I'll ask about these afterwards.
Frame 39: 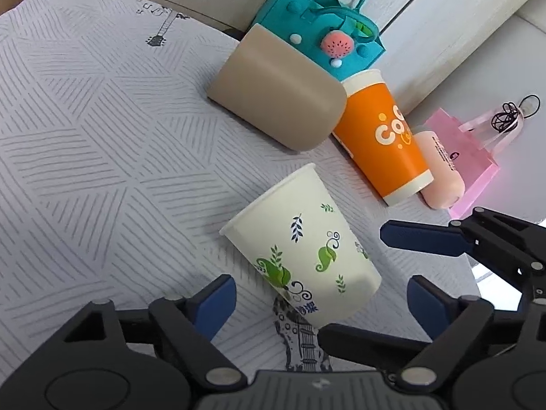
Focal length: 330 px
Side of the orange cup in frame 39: right.
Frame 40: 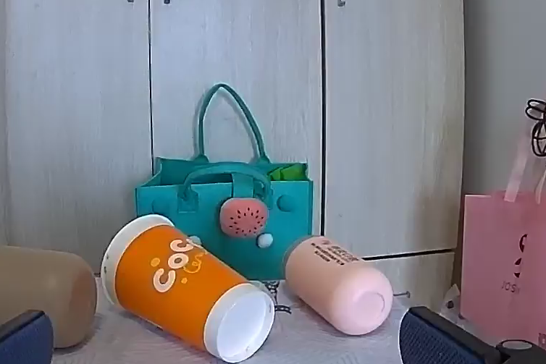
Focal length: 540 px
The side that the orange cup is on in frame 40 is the left.
